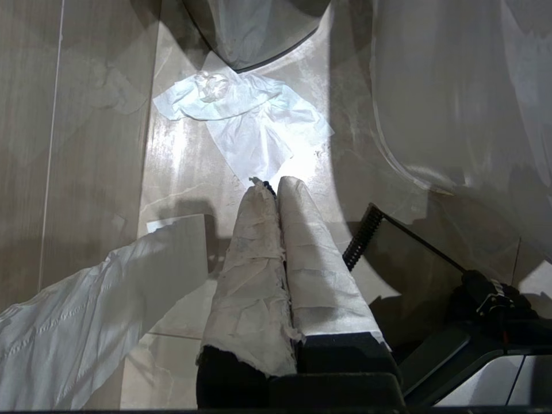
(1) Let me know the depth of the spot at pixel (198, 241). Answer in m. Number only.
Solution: 0.554
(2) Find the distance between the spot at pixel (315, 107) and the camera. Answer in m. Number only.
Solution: 0.608
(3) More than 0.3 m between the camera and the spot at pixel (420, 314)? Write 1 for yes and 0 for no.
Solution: 1
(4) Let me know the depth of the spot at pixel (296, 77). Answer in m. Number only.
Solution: 0.602
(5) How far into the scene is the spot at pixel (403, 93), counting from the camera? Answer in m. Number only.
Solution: 0.540
